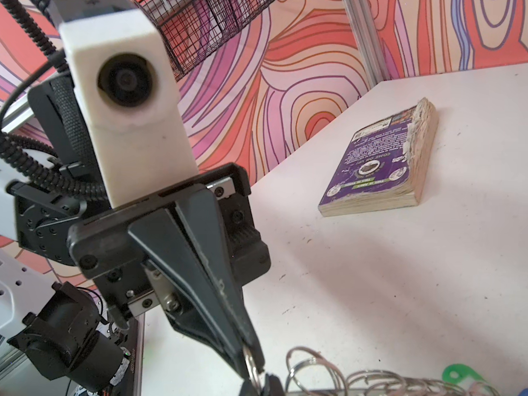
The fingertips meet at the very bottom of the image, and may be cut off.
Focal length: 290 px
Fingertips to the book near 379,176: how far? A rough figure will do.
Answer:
34 centimeters.
